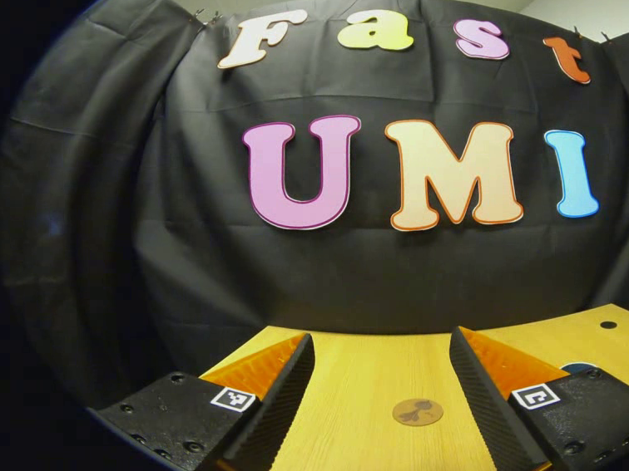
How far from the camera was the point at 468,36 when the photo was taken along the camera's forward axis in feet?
1.720

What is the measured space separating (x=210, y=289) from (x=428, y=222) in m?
0.655

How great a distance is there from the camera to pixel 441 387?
39.6cm

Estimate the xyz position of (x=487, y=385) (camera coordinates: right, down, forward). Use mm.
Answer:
(60, 69, 71)

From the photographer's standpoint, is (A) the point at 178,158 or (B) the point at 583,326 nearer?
(B) the point at 583,326

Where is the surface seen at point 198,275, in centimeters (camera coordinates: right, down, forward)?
(-36.0, 13.9, 75.3)

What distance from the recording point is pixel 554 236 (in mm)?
511

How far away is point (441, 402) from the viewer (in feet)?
1.149

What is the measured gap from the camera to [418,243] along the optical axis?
619 mm

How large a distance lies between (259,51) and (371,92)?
0.496m

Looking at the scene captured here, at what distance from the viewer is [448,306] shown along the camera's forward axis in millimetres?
614

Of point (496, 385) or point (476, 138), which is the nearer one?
point (496, 385)

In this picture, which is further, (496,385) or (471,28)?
(471,28)

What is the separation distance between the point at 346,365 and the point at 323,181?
0.508 metres

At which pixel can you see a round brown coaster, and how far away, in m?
(417, 412), 0.338 m

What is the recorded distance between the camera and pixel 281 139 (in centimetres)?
68.5

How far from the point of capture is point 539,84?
1.531ft

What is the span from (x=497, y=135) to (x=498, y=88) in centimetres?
19.0
